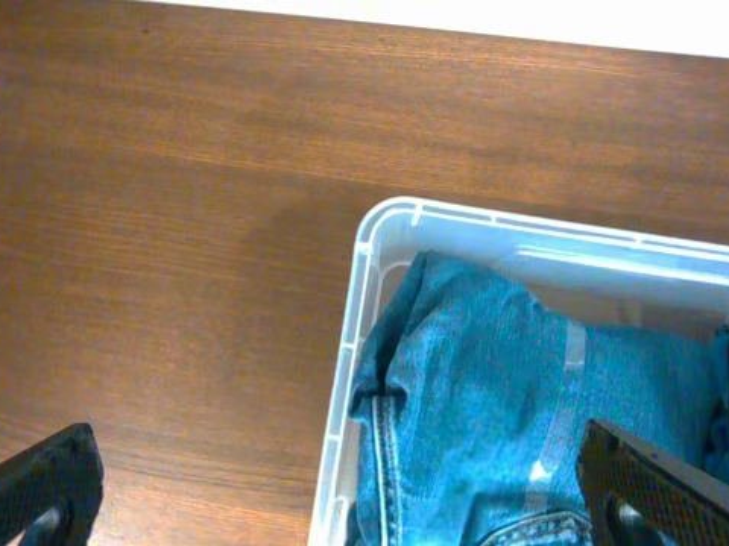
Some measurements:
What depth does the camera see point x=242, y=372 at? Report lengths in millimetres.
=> ~408 mm.
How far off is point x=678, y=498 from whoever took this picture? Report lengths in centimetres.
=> ~7.0 cm.
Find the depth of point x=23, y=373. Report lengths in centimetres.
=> ~40.9 cm.
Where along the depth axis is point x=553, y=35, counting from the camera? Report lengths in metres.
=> ~0.436 m.
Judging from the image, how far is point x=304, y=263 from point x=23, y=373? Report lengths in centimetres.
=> ~26.1 cm.
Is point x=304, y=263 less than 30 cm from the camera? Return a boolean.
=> False
